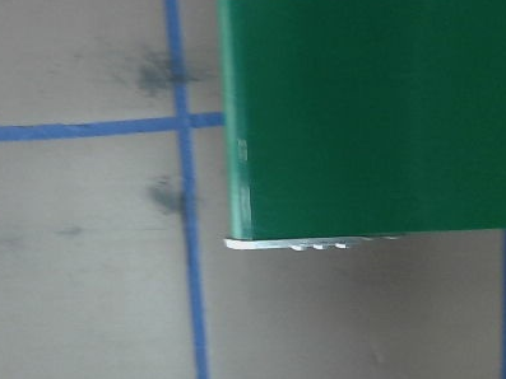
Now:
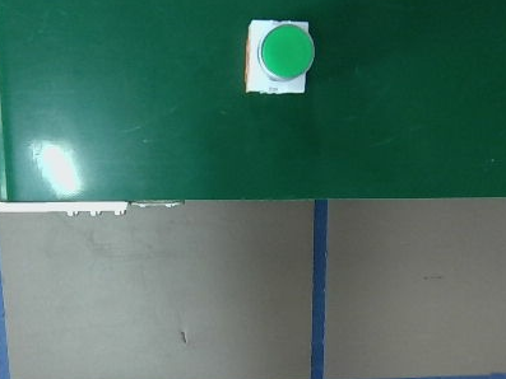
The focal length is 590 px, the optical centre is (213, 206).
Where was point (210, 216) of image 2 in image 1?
[405, 243]
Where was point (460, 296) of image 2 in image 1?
out of view
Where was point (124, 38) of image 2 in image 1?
[358, 82]
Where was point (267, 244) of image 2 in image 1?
[459, 267]
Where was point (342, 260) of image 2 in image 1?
out of view
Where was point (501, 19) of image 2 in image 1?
out of view
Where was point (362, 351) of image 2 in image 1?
out of view
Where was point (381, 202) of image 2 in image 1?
out of view
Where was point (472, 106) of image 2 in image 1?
out of view
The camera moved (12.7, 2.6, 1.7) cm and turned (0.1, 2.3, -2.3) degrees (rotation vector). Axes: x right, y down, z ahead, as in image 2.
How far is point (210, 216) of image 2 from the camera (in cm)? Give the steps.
Same point in image 1: (405, 243)
Lens distortion: small
Without the rotation = (405, 243) rotated by (-0.1, -2.3, 2.3) degrees = (378, 251)
Parallax in x = 378 - 210 = 168 px
Pixels from centre = 378 - 213 = 165 px
Depth = (focal length · move right - pixels from centre · move ahead) / parallax = (590 · 12.7 - 165 · 1.7) / 168 = (7493 - 280.5) / 168 = 7212.5 / 168 = 42.9 cm
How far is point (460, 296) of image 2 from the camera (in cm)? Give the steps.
Same point in image 1: out of view, so can't triangulate
Depth ≈ 45.0 cm
